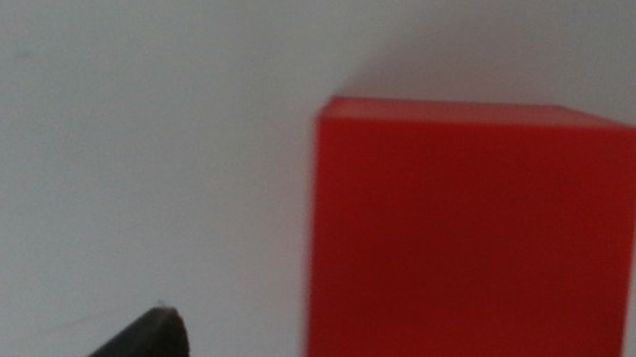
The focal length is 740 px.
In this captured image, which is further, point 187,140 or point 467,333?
point 187,140

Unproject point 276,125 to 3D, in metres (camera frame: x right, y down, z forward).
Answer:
(-0.009, -0.012, 0.162)

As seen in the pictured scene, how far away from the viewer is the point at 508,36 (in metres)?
0.154

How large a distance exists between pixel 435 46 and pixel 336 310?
0.227 ft

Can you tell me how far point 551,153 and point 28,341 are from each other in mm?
125

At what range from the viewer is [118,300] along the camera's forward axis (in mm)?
170

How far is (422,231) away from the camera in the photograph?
0.357ft

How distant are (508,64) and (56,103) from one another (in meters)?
0.096

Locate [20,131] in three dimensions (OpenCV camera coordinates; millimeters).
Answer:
(-63, -10, 163)

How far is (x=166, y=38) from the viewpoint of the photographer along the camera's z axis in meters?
0.159

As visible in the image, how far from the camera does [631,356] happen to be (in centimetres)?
16.8

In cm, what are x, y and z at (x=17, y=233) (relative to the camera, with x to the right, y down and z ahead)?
(-6.5, 1.2, 16.7)

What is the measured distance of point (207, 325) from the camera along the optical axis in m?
0.171

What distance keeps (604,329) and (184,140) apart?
95mm

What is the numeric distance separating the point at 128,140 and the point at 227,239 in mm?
30

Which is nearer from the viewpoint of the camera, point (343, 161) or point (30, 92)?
point (343, 161)

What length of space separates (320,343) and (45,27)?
92mm

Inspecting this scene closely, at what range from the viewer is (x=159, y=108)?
16.2cm

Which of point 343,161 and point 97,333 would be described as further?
point 97,333

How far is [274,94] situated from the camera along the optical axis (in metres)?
0.160

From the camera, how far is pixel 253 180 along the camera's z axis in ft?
0.539
